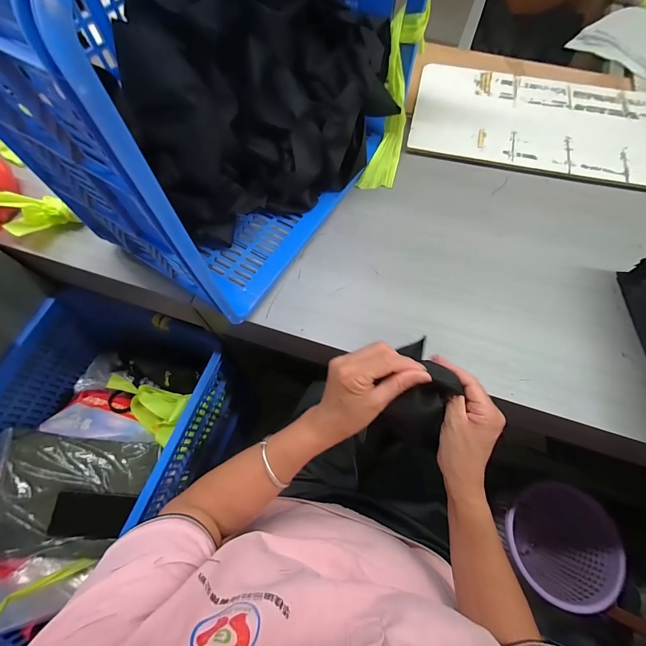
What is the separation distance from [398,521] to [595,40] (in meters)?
1.272

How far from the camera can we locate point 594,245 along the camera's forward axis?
1.854 ft

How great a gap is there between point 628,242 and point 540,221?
15.2 centimetres

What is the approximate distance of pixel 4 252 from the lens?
586 millimetres

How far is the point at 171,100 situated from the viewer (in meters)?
0.408

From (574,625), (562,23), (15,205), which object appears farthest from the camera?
(562,23)

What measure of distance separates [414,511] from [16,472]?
29.58 inches

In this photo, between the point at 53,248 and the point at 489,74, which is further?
the point at 489,74

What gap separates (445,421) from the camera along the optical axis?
352 mm

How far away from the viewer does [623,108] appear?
2.305ft

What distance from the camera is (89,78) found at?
187 mm

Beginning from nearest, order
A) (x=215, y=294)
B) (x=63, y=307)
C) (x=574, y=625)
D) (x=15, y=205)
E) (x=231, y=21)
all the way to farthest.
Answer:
(x=215, y=294) → (x=231, y=21) → (x=15, y=205) → (x=63, y=307) → (x=574, y=625)

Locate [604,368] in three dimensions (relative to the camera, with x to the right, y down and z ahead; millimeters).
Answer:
(450, 73, 500)

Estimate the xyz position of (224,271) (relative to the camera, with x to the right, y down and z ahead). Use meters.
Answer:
(-0.171, -0.090, 0.543)

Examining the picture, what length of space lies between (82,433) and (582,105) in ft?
4.434

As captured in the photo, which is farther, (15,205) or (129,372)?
(129,372)

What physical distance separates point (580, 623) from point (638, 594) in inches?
7.77

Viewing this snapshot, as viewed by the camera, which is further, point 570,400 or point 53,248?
point 53,248

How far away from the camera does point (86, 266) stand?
566 millimetres

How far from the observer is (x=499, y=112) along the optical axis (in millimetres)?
700

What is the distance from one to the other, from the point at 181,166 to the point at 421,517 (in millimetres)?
676

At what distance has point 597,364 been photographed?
50.3cm

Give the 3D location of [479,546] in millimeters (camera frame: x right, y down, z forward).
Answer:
(168, 240, 336)
